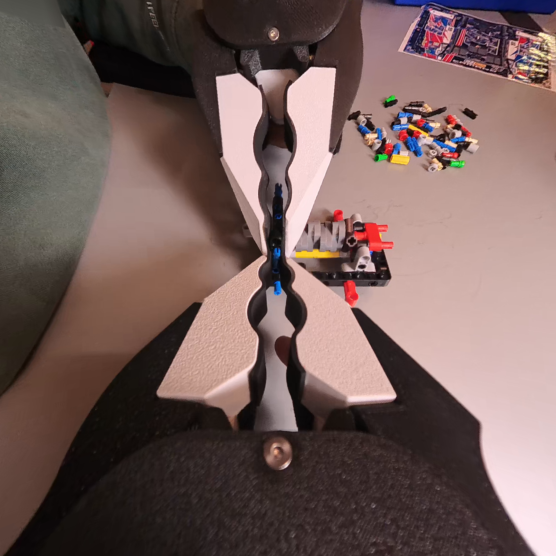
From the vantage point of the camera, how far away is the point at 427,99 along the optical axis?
0.29 meters

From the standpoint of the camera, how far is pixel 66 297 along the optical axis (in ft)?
0.57

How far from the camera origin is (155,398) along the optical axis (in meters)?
0.06

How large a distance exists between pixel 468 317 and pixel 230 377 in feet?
0.61

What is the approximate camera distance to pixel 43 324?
0.16 metres

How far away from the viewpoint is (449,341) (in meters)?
0.17

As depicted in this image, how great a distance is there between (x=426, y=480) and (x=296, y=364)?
37mm

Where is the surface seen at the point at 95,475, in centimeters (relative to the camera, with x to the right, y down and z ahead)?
(-3.7, 4.0, 4.9)

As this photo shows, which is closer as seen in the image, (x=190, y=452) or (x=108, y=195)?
(x=190, y=452)

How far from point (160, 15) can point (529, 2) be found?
1.889 feet

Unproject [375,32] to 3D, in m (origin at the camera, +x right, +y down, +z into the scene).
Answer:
(0.144, -0.359, 0.363)

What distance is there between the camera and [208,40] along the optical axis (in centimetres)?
13.3

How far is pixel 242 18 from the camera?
12.6cm

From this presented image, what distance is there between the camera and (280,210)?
0.534ft

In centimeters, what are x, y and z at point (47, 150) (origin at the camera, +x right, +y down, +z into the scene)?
(-16.2, -8.9, 17.5)

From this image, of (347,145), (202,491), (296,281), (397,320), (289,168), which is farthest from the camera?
(347,145)

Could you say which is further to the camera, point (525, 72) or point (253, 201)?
point (525, 72)

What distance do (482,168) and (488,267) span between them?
0.12m

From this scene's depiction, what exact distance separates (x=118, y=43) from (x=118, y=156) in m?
0.13

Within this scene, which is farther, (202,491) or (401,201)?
(401,201)

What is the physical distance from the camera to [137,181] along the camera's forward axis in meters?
0.23

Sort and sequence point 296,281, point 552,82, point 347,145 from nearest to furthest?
point 296,281 → point 347,145 → point 552,82

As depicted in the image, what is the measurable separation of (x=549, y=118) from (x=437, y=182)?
19.5 cm
